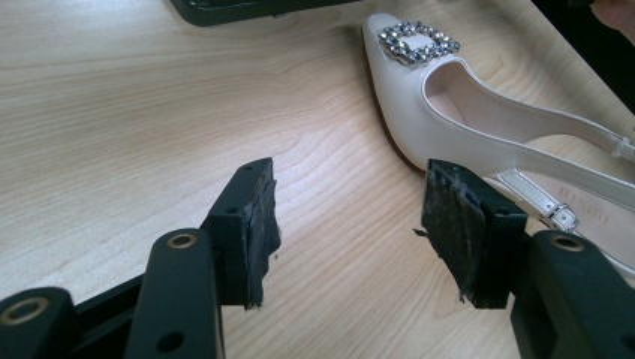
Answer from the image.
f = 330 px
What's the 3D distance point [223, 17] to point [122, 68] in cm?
about 7.5 centimetres
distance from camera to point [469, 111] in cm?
about 24.5 centimetres
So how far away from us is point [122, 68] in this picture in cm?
about 17.2 centimetres
